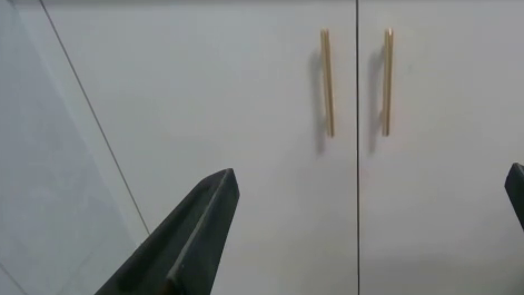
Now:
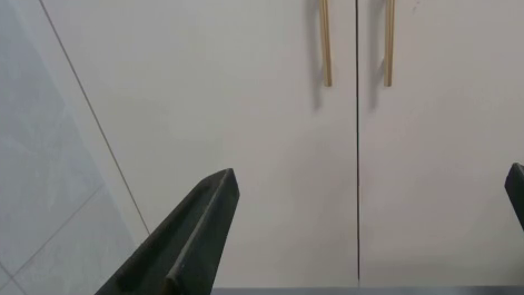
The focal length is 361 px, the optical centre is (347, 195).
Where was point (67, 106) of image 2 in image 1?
[86, 149]
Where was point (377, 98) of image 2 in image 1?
[376, 143]
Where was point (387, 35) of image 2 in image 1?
[385, 90]
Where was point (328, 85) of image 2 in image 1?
[331, 134]
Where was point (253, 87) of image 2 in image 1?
[260, 133]
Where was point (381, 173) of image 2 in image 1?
[379, 207]
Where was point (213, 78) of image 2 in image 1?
[223, 125]
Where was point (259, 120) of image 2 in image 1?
[266, 162]
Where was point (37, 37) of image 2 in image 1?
[61, 90]
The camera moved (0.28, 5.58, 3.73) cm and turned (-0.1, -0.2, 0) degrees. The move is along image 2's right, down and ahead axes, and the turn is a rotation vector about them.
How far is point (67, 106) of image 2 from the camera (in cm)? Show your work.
In image 1: (86, 149)
Lens distortion: too large to triangulate
Depth ≈ 50.2 cm
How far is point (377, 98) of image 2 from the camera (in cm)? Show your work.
In image 1: (376, 143)
Lens distortion: small
With the camera's turn undone = (376, 143) rotated by (0.1, 0.2, 0) degrees = (377, 142)
Parallax in y = 142 - 98 = 44 px
Pixels from centre = 142 - 195 = -53 px
Depth = (focal length × move down - pixels from centre × move ahead) / parallax = (361 × 5.58 - (-53) × 3.73) / 44 = (2014.38 - (-197.69)) / 44 = 2212.07 / 44 = 50.3 cm
